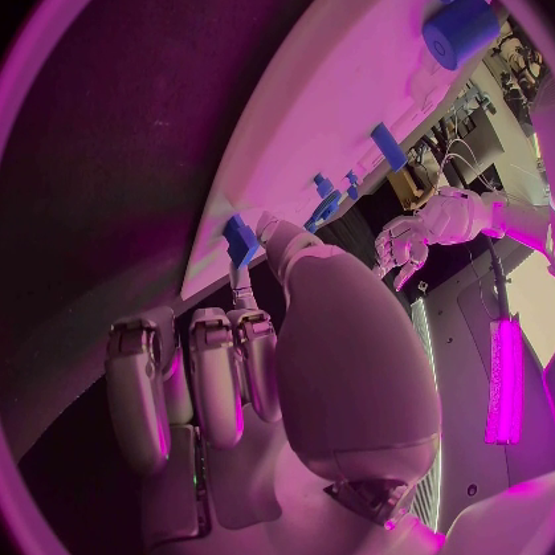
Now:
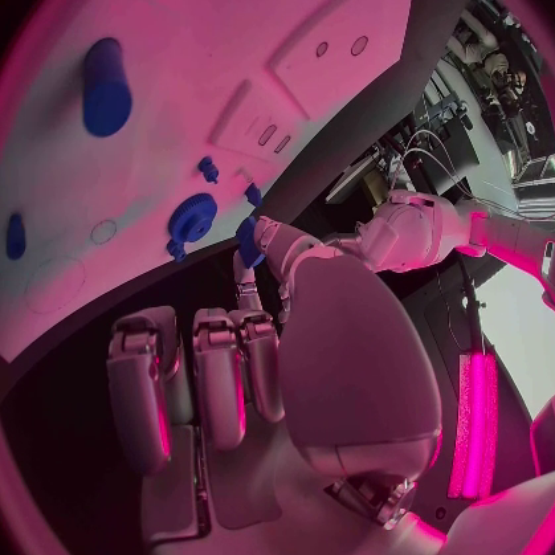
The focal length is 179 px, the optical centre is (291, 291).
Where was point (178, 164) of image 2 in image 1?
[341, 176]
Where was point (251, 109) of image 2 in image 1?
[379, 150]
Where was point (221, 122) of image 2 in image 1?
[366, 156]
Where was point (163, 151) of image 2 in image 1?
[344, 169]
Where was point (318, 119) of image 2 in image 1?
hidden
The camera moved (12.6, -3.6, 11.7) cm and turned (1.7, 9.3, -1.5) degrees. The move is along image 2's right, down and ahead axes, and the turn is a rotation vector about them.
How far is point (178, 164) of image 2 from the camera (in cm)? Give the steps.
Same point in image 1: (341, 176)
Lens distortion: too large to triangulate
Estimated depth ≈ 11.4 cm
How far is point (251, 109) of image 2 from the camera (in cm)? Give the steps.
Same point in image 1: (379, 150)
Lens distortion: too large to triangulate
Estimated depth ≈ 11.3 cm
